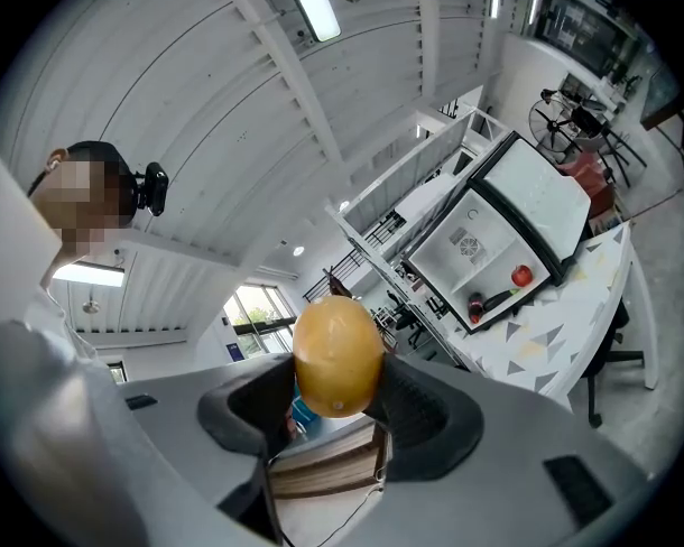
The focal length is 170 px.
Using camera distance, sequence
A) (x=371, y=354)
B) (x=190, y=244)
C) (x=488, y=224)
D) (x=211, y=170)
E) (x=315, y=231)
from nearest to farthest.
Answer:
(x=371, y=354) < (x=488, y=224) < (x=211, y=170) < (x=190, y=244) < (x=315, y=231)

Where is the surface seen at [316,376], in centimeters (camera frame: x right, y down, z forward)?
(-1.3, 5.4, 8.1)

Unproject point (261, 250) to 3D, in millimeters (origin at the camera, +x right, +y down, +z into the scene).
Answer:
(-1049, -299, 2081)

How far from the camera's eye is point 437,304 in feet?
8.967

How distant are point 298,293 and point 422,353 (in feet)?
18.973

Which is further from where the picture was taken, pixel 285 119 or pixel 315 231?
pixel 315 231

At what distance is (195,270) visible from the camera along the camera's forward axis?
1739 mm

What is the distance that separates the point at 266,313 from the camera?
5158mm

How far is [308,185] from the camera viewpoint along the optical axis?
6.482ft

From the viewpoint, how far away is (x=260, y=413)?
2.36 inches

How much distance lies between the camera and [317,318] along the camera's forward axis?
9.6cm

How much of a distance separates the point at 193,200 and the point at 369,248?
1630 millimetres

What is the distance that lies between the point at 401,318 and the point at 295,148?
265.6 centimetres

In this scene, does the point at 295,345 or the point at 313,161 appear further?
the point at 313,161

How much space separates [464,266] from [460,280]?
0.278 ft

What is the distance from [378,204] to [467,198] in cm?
104.9

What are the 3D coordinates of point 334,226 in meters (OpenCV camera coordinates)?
(-0.277, -1.787, 6.358)

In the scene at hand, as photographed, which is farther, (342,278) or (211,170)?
(342,278)

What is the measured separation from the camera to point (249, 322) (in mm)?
4237

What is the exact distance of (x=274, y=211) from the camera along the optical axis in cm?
198.6

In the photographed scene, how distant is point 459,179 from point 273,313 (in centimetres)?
581.5

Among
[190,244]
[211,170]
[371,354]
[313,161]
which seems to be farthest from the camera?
[313,161]

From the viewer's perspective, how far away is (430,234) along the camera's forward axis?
0.618 metres
